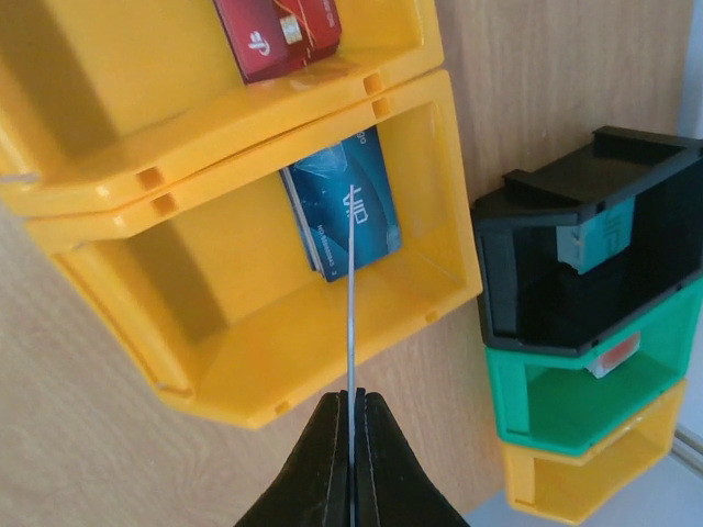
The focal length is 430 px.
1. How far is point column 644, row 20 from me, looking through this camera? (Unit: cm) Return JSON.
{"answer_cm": 31.4}
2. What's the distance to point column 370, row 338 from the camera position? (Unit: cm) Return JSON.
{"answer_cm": 21.9}
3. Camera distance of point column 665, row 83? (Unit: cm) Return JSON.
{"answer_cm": 35.0}
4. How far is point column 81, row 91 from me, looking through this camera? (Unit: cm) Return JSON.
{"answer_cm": 18.8}
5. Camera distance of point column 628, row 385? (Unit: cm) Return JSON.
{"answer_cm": 39.7}
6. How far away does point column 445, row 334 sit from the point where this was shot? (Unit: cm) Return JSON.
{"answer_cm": 35.0}
